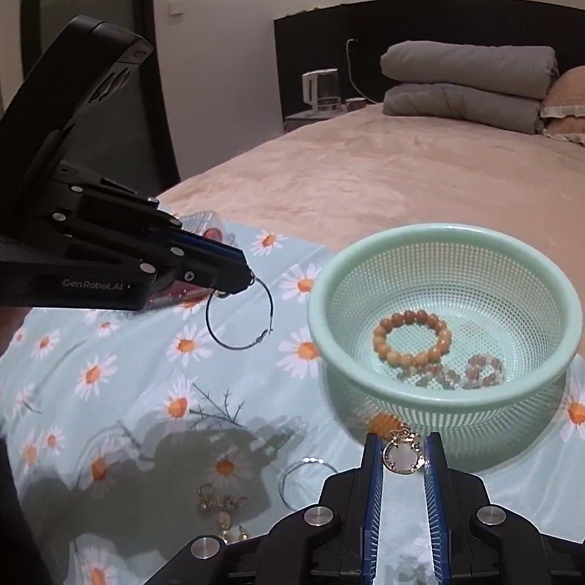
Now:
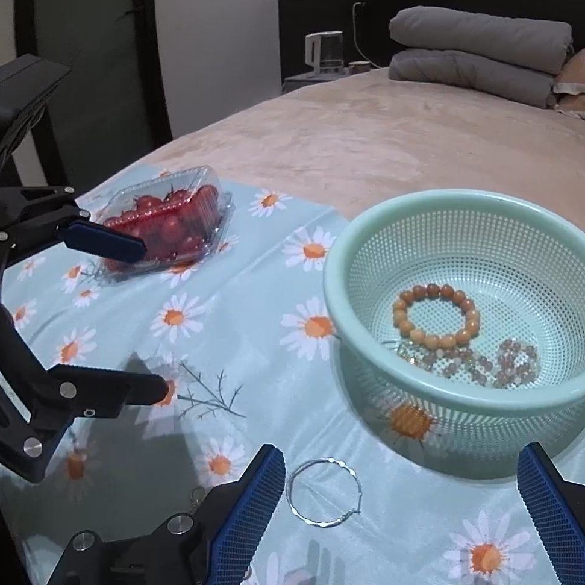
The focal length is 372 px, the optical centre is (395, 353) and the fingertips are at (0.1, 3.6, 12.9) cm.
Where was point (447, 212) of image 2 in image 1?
[419, 245]
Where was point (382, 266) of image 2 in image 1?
[363, 296]
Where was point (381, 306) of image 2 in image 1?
[363, 332]
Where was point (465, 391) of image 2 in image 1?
[425, 394]
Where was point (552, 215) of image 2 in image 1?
[512, 241]
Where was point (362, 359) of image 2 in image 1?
[343, 376]
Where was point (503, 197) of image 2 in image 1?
[470, 228]
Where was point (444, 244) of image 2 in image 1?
[420, 274]
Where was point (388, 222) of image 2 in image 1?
[366, 257]
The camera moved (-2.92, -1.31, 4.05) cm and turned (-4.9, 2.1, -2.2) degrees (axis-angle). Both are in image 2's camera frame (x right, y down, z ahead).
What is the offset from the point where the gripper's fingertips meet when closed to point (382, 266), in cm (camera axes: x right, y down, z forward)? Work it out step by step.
Same point in image 1: (363, 296)
Lens distortion: small
With the camera's turn undone = (363, 296) rotated by (4.9, -2.1, 2.2) degrees = (351, 261)
Parallax in x = 351 − 382 = -31 px
Pixels from centre = 351 − 395 = -44 px
Depth = (focal length × move right − pixels from centre × move ahead) / parallax = (372 × (-2.92) − (-44) × 4.05) / (-31) = (-1086.24 − (-178.2)) / (-31) = -908.04 / (-31) = 29.3 cm
Right of the camera = (x − centre x) × depth / focal length = (382 − 395) × 29.3 / 372 = -1.0 cm
Down from the camera = (y − centre y) × depth / focal length = (266 − 353) × 29.3 / 372 = -6.9 cm
Offset = (right, down, depth) − fingertips = (-1.0, -6.9, 29.3) − (0.1, 3.6, 12.9) = (-1.1, -10.5, 16.4) cm
Between the fingers? no
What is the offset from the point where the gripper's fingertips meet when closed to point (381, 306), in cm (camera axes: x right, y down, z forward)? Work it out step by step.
Same point in image 1: (363, 332)
Lens distortion: small
With the camera's turn undone = (363, 332) rotated by (4.9, -2.1, 2.2) degrees = (350, 298)
Parallax in x = 350 − 381 = -31 px
Pixels from centre = 350 − 395 = -45 px
Depth = (focal length × move right − pixels from centre × move ahead) / parallax = (372 × (-2.92) − (-45) × 4.05) / (-31) = (-1086.24 − (-182.25)) / (-31) = -903.99 / (-31) = 29.2 cm
Right of the camera = (x − centre x) × depth / focal length = (381 − 395) × 29.2 / 372 = -1.1 cm
Down from the camera = (y − centre y) × depth / focal length = (306 − 353) × 29.2 / 372 = -3.7 cm
Offset = (right, down, depth) − fingertips = (-1.1, -3.7, 29.2) − (0.1, 3.6, 12.9) = (-1.2, -7.3, 16.3) cm
Between the fingers? no
